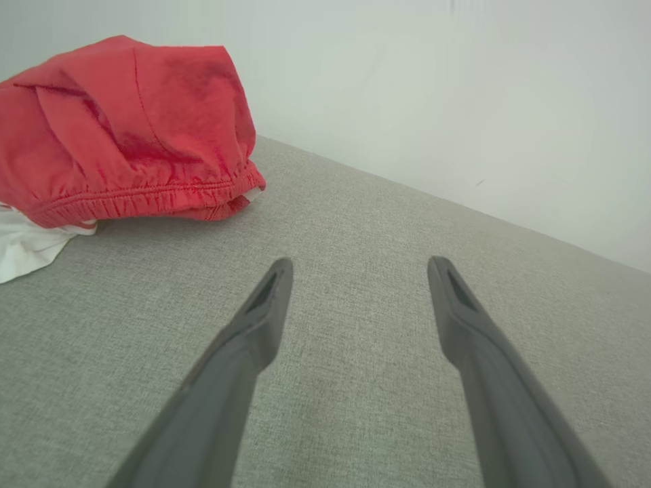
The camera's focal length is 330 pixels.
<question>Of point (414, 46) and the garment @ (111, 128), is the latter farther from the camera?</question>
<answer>no</answer>
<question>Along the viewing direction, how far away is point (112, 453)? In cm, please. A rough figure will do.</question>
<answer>about 15 cm</answer>
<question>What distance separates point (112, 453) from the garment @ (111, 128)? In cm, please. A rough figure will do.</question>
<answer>about 18 cm</answer>
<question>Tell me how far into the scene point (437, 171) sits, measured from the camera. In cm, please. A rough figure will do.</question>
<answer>about 64 cm</answer>
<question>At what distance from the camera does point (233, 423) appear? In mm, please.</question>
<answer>about 70 mm</answer>
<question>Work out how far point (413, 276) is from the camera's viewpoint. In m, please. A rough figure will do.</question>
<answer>about 0.29 m</answer>
